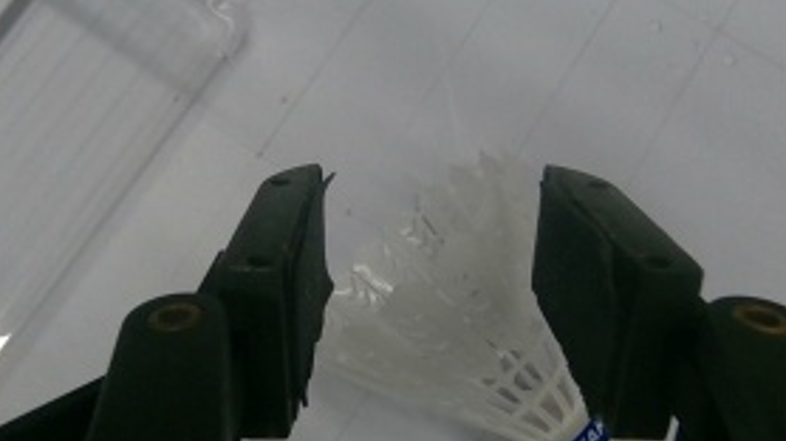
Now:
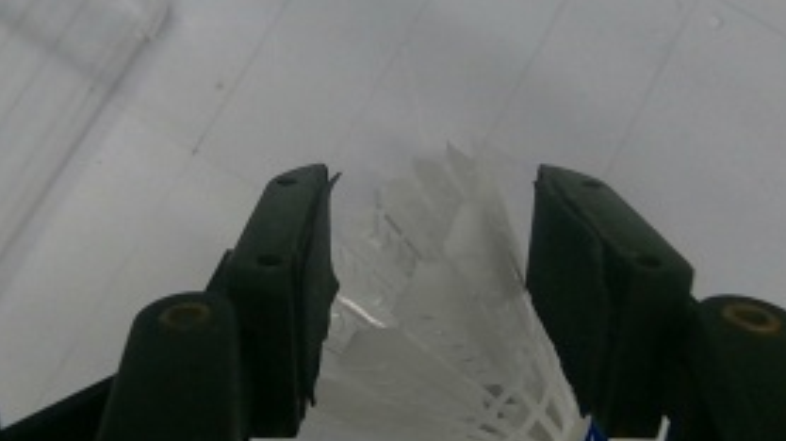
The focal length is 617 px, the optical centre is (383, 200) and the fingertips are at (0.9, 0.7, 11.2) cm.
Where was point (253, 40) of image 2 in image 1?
[315, 62]
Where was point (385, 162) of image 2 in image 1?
[425, 170]
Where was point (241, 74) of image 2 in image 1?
[303, 91]
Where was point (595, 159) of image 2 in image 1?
[614, 174]
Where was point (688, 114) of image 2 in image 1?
[703, 139]
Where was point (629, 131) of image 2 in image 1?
[648, 151]
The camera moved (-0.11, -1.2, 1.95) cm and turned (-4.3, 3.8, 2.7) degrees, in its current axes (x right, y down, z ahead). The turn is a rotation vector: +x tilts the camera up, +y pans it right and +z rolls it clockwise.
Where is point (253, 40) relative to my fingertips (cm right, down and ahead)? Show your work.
In image 1: (315, 62)
Lens distortion: small
Without the rotation = (315, 62) rotated by (4.3, -3.8, -2.7) degrees = (264, 15)
Shift in y = 15 - 40 = -25 px
Pixels from centre = 15 - 200 = -185 px
Depth = (focal length * move down - pixels from centre * move ahead) / shift = (617 * (-1.2) - (-185) * 1.95) / (-25) = (-740.4 - (-360.75)) / (-25) = -379.65 / (-25) = 15.2 cm
Right of the camera = (x - centre x) * depth / focal length = (253 - 383) * 15.2 / 617 = -3.2 cm
Down from the camera = (y - centre y) * depth / focal length = (40 - 200) * 15.2 / 617 = -3.9 cm
From the fingertips = (right, down, depth) - fingertips = (-3.2, -3.9, 15.2) - (0.9, 0.7, 11.2) = (-4.1, -4.6, 4.0) cm
Between the fingers? no
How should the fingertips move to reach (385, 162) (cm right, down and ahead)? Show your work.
In image 1: (425, 170)
Lens distortion: small
Without the rotation = (425, 170) rotated by (4.3, -3.8, -2.7) degrees = (382, 122)
Shift in y = 122 - 162 = -40 px
Pixels from centre = 122 - 200 = -78 px
Depth = (focal length * move down - pixels from centre * move ahead) / shift = (617 * (-1.2) - (-78) * 1.95) / (-40) = (-740.4 - (-152.1)) / (-40) = -588.3 / (-40) = 14.7 cm
Right of the camera = (x - centre x) * depth / focal length = (385 - 383) * 14.7 / 617 = 0.0 cm
Down from the camera = (y - centre y) * depth / focal length = (162 - 200) * 14.7 / 617 = -0.9 cm
From the fingertips = (right, down, depth) - fingertips = (0.0, -0.9, 14.7) - (0.9, 0.7, 11.2) = (-0.9, -1.6, 3.5) cm
Between the fingers? no
